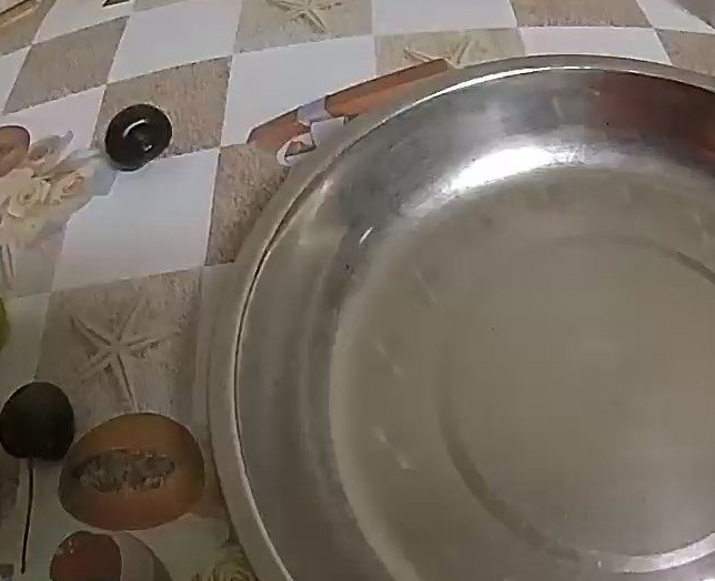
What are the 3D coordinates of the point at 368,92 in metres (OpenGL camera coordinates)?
(0.004, 0.084, -0.280)

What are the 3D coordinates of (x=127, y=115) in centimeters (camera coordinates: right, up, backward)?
(-9.5, 7.5, -26.7)

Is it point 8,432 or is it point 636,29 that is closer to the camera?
point 8,432

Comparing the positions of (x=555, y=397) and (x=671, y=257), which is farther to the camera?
(x=671, y=257)

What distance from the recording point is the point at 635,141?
23.5cm

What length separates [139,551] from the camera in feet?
0.615

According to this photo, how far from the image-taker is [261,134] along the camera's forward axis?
27.6cm

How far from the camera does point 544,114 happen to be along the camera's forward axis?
236mm

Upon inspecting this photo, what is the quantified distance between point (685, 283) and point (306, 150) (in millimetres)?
150

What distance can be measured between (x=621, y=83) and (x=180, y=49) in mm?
209

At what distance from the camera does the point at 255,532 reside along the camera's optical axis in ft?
0.506

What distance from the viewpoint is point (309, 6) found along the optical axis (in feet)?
1.063

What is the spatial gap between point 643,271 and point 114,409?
184 millimetres

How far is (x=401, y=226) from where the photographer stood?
0.762ft

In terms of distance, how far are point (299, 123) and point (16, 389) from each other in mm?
152

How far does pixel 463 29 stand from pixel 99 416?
227 millimetres

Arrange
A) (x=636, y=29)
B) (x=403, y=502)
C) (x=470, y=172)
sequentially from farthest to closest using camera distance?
(x=636, y=29) → (x=470, y=172) → (x=403, y=502)

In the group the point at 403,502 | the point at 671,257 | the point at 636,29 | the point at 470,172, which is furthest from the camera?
the point at 636,29

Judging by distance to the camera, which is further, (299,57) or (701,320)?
(299,57)

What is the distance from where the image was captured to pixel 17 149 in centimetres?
30.5

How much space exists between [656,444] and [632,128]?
4.66 inches

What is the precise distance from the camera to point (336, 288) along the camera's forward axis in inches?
8.56

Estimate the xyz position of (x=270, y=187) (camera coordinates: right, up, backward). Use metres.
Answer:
(-0.033, 0.040, -0.259)
